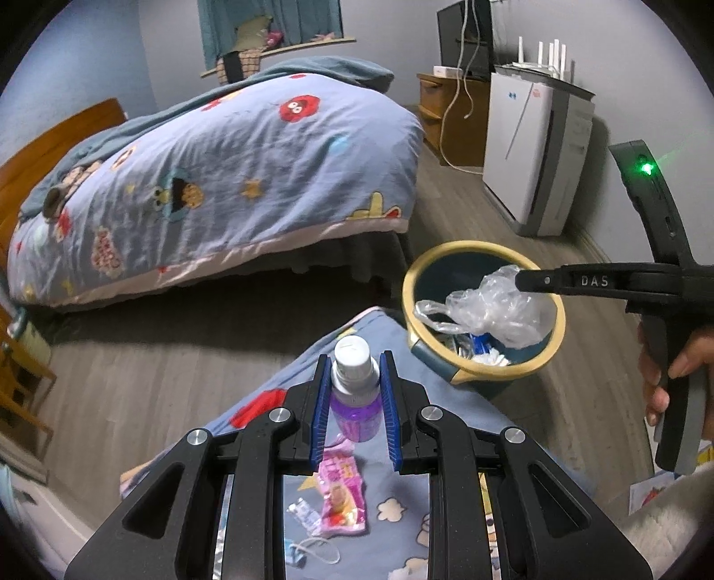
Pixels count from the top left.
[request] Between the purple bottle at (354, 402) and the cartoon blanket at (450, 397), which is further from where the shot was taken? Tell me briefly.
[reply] The cartoon blanket is the more distant one.
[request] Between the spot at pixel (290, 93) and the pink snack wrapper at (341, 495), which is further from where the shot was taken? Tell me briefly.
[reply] The spot at pixel (290, 93) is the more distant one.
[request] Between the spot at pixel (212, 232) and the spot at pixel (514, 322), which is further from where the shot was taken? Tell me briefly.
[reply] The spot at pixel (212, 232) is the more distant one.
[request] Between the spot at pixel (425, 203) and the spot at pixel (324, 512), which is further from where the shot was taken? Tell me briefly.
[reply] The spot at pixel (425, 203) is the more distant one.
